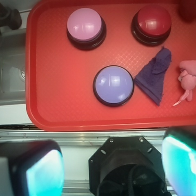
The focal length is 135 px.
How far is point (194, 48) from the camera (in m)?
0.301
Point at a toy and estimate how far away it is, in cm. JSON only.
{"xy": [189, 78], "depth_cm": 27.0}
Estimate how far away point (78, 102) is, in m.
0.294
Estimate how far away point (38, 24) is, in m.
0.299
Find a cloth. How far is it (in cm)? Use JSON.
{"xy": [155, 75], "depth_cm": 28.9}
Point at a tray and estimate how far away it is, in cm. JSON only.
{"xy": [52, 110], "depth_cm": 29.2}
